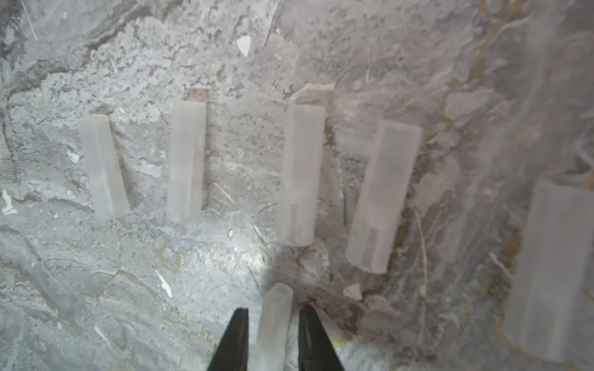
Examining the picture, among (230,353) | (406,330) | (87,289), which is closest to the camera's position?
(230,353)

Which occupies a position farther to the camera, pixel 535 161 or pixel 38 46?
pixel 38 46

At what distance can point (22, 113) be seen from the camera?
0.126 meters

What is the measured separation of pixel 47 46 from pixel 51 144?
0.139 feet

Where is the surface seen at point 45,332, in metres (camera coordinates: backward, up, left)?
(-0.157, -0.080, 0.147)

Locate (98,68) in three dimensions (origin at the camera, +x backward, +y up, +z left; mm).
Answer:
(-109, 46, 84)

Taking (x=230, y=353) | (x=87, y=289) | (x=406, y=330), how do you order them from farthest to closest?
(x=87, y=289) > (x=406, y=330) > (x=230, y=353)

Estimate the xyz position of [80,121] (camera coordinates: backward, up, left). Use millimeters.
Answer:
(-116, 27, 97)

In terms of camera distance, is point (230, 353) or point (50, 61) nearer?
point (230, 353)

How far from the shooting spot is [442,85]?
0.266ft

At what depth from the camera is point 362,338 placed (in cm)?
10.6

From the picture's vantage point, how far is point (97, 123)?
111 millimetres

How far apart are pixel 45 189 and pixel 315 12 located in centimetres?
15.2

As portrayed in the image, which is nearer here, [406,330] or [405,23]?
[405,23]

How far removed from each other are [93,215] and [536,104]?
172 mm

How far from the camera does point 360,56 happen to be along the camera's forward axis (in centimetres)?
8.4

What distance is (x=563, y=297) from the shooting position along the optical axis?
0.282ft

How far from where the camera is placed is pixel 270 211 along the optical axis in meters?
0.103

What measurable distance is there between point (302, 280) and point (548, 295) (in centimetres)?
7.2

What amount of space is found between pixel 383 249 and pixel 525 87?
5.6 cm

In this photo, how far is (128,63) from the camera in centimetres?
10.5

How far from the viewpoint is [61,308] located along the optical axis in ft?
0.489

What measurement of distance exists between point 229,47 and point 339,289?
89 millimetres
